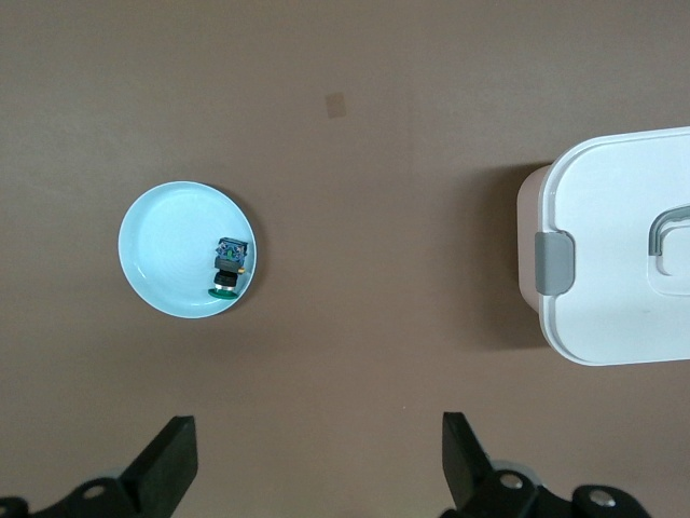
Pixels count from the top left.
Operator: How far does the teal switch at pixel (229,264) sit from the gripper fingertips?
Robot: 41.2 cm
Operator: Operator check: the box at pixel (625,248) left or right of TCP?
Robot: right
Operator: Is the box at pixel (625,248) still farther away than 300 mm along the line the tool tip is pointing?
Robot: no
